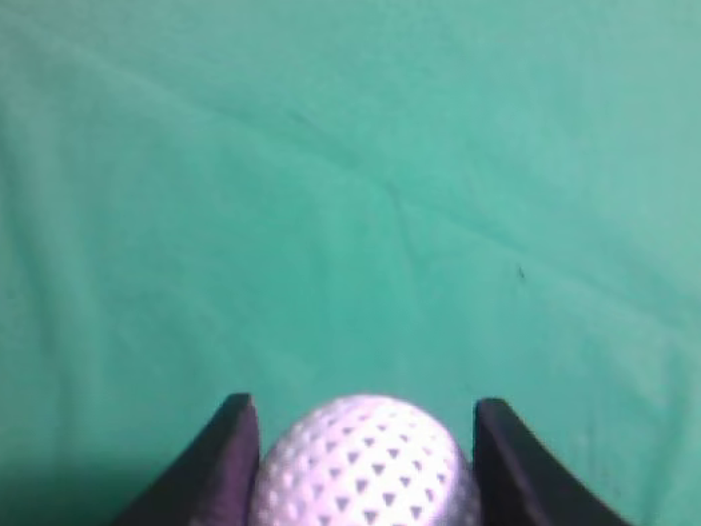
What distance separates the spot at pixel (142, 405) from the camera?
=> 28.2cm.
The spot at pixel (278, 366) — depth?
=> 27.7cm.
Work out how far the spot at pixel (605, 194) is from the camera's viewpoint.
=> 26.8cm.
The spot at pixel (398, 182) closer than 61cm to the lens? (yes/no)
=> Yes.
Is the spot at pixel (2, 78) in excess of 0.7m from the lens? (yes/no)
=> No.
